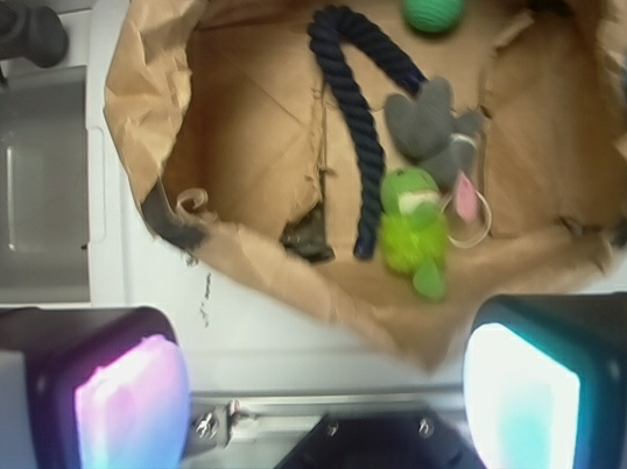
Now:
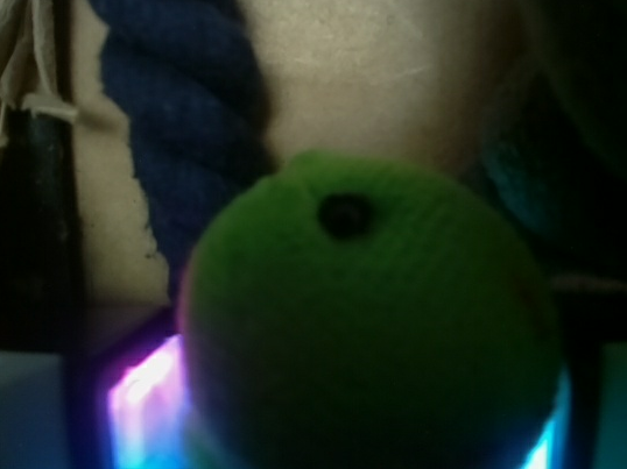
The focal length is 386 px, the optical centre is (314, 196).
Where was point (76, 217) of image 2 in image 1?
[325, 195]
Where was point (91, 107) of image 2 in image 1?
[330, 168]
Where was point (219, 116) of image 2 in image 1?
[365, 165]
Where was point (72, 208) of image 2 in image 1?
[324, 193]
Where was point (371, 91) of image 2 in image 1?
[391, 159]
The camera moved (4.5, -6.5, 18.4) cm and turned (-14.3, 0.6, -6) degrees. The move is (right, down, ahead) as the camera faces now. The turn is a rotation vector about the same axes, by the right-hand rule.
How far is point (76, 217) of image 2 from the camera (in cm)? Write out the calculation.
In image 1: (325, 195)
Lens distortion: too large to triangulate
Estimated depth ≈ 5.8 cm
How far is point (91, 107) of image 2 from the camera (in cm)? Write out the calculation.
In image 1: (330, 168)
Lens distortion: too large to triangulate
Estimated depth ≈ 5.4 cm
